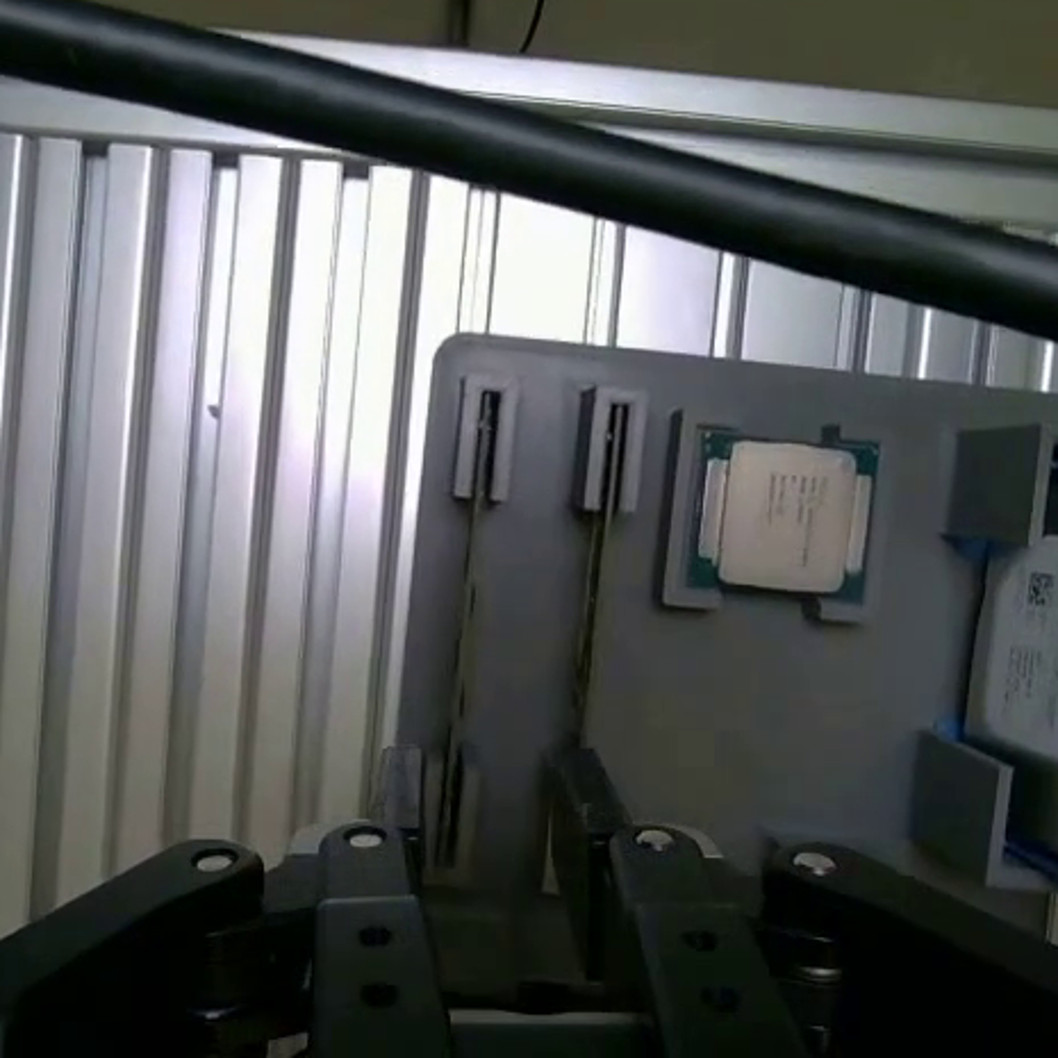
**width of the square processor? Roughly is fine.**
roughly 51 millimeters

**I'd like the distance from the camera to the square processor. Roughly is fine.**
It's roughly 258 millimeters from the lens.

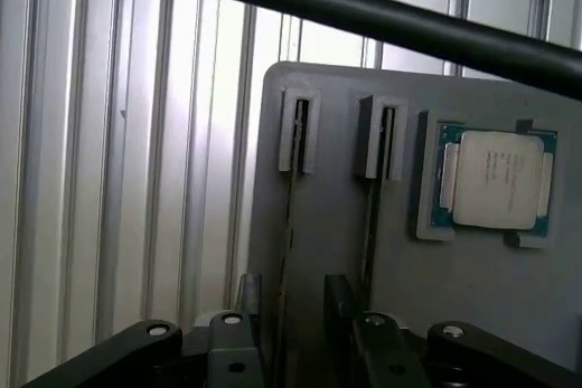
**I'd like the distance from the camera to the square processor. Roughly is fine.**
It's roughly 191 millimeters from the lens.

